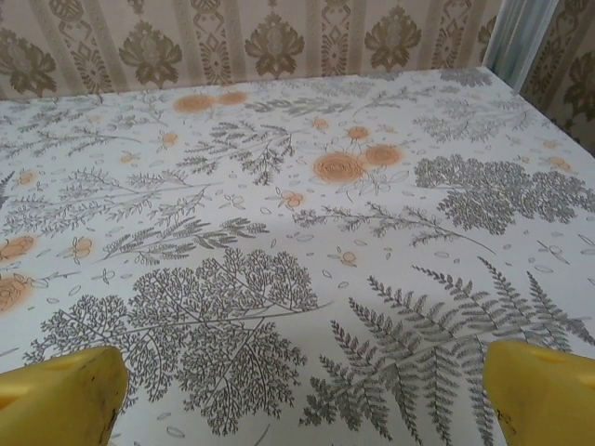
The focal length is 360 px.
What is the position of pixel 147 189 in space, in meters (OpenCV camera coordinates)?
(-0.118, -0.026, 0.280)

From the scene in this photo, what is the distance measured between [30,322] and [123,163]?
0.148 meters

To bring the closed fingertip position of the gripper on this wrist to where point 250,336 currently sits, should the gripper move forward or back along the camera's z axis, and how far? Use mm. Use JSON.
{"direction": "forward", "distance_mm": 98}

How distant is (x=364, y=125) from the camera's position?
0.339 m

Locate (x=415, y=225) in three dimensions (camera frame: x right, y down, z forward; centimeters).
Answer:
(7.8, 0.2, 24.7)

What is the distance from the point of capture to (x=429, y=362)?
0.590 feet

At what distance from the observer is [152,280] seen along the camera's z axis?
0.219 metres

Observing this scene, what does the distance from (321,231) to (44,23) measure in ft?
1.249

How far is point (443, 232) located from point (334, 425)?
0.142m

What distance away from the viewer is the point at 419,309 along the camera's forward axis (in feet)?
0.660

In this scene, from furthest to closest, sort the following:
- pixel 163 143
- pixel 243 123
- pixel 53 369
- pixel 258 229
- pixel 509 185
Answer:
pixel 243 123
pixel 163 143
pixel 509 185
pixel 258 229
pixel 53 369

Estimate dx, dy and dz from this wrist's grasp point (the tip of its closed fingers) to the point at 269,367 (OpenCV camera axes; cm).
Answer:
(-1.7, 3.6, 8.7)

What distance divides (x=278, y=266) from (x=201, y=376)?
0.076 m

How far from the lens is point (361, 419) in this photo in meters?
0.162

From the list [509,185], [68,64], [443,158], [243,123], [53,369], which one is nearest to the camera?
[53,369]

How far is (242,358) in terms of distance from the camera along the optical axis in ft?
0.602

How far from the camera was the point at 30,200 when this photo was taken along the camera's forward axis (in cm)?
27.3

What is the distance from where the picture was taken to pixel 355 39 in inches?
16.84

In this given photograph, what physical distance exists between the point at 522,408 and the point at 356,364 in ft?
0.351

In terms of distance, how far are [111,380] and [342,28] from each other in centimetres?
43.3

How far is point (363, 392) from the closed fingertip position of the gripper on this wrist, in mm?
94

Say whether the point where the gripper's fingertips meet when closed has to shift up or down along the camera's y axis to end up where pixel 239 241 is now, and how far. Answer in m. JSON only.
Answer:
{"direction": "up", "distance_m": 0.023}

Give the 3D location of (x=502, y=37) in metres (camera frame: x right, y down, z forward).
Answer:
(0.244, -0.223, 0.433)

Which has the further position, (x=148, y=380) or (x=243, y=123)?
(x=243, y=123)

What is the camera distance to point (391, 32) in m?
0.427

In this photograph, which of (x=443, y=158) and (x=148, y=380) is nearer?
(x=148, y=380)
